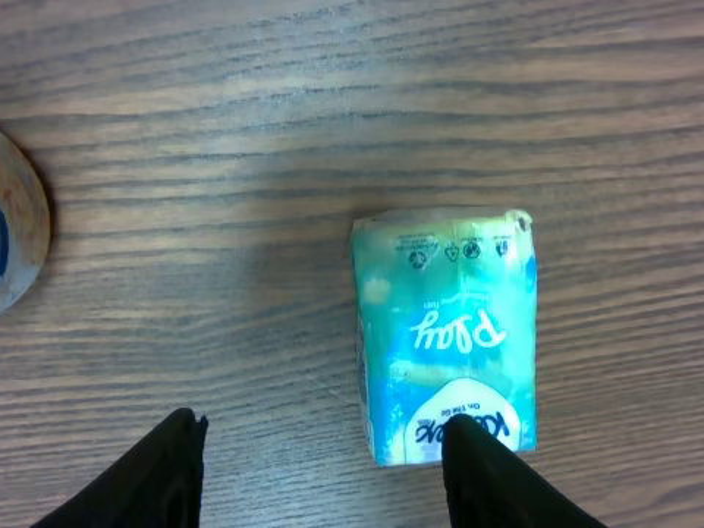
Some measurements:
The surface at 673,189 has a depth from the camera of 16cm.
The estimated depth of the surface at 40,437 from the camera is 16cm.
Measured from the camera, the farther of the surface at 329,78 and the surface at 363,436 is the surface at 363,436.
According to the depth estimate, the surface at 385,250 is 13cm from the camera.
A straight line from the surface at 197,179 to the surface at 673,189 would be 16cm long.
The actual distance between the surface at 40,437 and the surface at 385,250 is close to 14cm.
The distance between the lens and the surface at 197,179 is 15cm.
